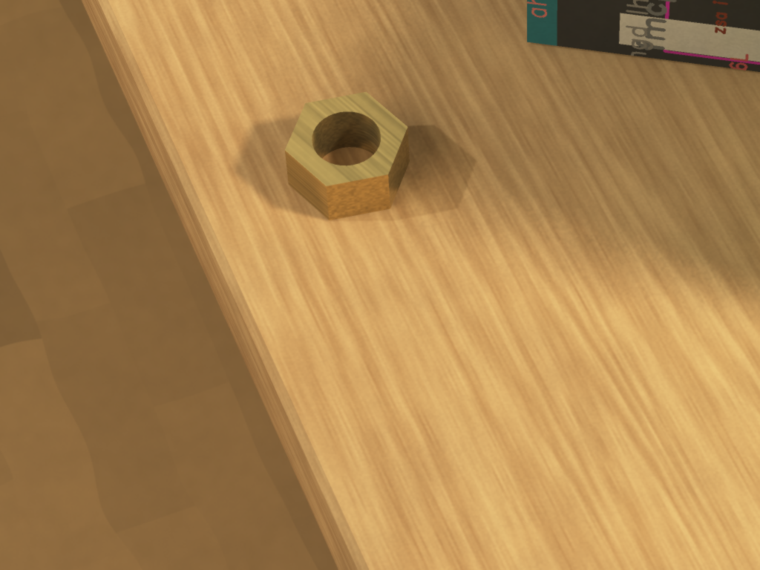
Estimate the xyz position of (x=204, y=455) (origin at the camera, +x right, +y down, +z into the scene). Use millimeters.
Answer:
(-88, 86, 1537)

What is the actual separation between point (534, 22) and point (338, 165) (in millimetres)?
67

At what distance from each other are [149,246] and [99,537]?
179 millimetres

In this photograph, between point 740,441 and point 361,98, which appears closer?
point 740,441

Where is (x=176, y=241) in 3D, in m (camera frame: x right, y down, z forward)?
(-0.108, -0.023, 1.616)

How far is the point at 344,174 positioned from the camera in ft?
2.34

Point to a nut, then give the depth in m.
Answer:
(345, 130), 0.730 m

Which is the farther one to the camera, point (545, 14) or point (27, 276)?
point (27, 276)

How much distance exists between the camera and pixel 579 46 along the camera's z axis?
29.48 inches

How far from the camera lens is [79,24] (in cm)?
170.7

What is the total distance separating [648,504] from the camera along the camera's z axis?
2.209 ft

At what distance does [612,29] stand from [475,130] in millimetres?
42

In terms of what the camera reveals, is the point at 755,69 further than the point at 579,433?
Yes

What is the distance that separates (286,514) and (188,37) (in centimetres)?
77.6

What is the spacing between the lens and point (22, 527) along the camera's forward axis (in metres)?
1.52

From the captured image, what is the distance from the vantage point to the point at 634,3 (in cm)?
73.2

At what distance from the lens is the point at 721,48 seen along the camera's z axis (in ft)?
2.42

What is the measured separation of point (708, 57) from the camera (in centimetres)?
74.2
